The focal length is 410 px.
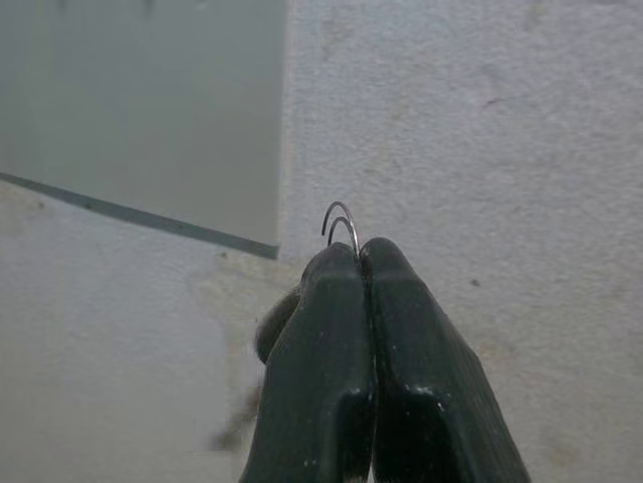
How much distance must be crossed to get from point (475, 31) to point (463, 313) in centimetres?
11.0

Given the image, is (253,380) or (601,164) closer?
(601,164)

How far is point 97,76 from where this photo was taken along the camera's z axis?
0.690 feet

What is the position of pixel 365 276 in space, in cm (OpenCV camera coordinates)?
(0.9, 0.8, 8.2)

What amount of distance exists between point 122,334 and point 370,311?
0.264 m

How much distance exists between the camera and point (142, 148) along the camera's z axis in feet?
0.705

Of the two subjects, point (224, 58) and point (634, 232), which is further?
point (224, 58)

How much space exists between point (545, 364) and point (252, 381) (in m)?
0.157

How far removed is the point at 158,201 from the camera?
0.224 meters

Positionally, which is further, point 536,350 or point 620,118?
point 536,350

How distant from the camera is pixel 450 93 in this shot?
148mm

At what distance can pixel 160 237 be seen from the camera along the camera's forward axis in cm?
23.4

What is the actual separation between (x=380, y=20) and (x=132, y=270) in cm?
20.1

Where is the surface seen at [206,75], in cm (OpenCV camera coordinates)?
(-5.1, -7.4, 18.5)

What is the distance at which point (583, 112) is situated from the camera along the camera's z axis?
135 millimetres

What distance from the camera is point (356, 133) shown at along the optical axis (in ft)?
0.548

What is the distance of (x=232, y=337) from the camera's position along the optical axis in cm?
23.8

